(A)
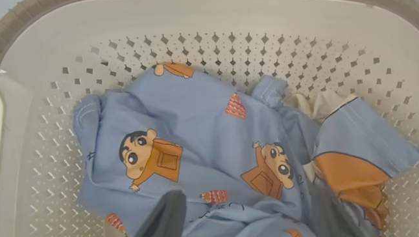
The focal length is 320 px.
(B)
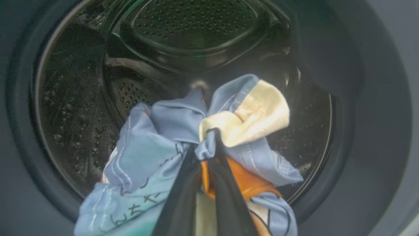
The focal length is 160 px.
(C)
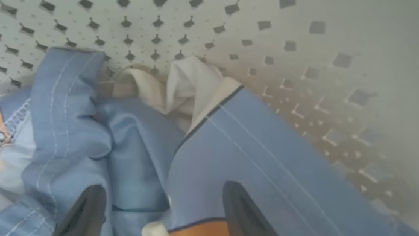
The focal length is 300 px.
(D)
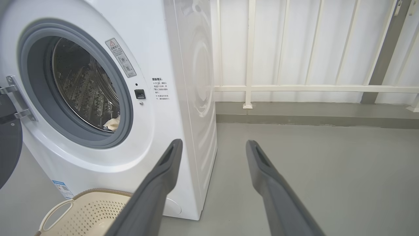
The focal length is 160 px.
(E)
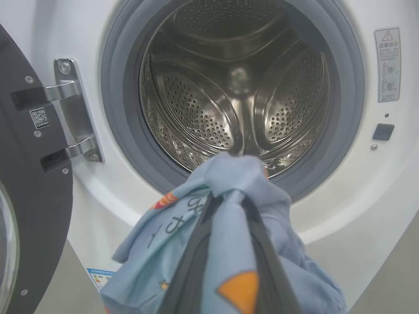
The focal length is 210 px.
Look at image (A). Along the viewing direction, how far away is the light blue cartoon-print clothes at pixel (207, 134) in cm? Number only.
25.6
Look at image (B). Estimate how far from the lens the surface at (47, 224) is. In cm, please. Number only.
15.1
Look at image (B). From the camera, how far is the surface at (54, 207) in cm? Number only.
16.7
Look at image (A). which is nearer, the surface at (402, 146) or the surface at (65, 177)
surface at (402, 146)
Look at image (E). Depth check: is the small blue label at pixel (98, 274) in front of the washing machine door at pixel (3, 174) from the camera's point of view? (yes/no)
No.
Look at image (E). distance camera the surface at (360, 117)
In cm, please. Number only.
23.6
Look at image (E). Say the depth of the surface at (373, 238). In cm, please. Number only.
30.6
